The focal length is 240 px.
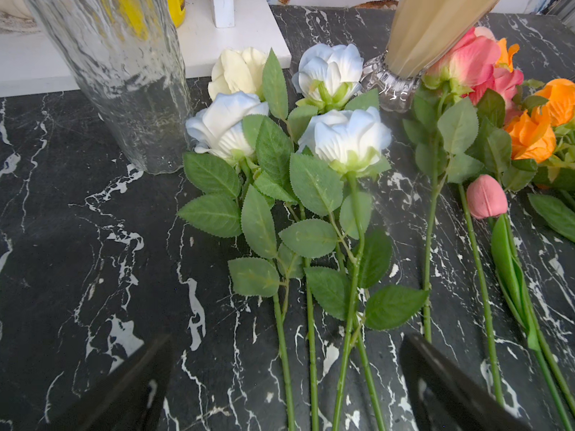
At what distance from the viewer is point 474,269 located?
0.257m

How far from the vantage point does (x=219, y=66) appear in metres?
0.256

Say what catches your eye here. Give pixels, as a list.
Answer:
- clear glass vase [130, 82]

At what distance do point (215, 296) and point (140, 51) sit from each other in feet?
0.567

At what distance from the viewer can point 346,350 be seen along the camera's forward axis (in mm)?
191

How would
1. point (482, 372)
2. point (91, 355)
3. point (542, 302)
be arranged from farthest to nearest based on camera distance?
point (542, 302) → point (482, 372) → point (91, 355)

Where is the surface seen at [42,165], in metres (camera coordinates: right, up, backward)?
(-0.231, 0.044, -0.228)

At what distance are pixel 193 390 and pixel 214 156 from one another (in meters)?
0.178

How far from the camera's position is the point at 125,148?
21.6 cm

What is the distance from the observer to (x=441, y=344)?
0.222m

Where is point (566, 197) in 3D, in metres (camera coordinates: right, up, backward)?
(0.356, 0.022, -0.305)

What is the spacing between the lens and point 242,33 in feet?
1.044

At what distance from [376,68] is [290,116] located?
16.0 cm

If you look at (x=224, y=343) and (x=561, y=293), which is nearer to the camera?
(x=224, y=343)

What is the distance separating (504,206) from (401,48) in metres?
0.202

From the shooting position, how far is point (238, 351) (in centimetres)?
19.5

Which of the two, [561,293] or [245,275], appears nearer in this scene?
[245,275]

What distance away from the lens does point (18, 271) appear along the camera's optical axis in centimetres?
19.2
